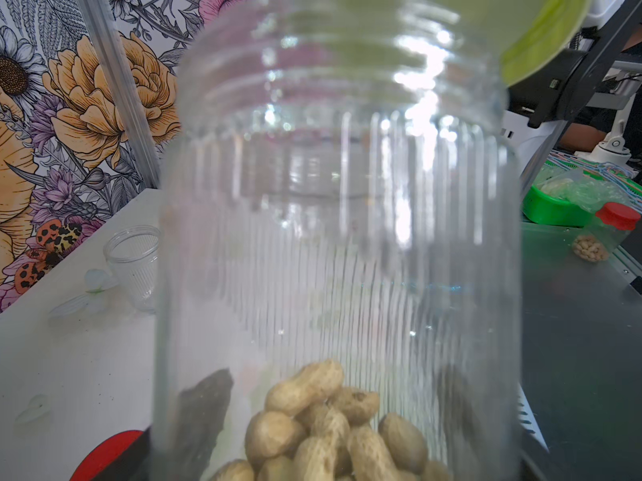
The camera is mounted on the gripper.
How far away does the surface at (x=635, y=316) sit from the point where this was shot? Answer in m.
0.515
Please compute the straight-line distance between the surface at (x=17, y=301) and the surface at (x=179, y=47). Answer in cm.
56.5
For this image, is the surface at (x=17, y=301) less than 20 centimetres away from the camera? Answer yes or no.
No
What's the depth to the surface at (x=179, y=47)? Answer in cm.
62.7
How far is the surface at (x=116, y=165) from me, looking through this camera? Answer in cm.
69.8
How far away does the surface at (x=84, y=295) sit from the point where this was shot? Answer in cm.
52.4
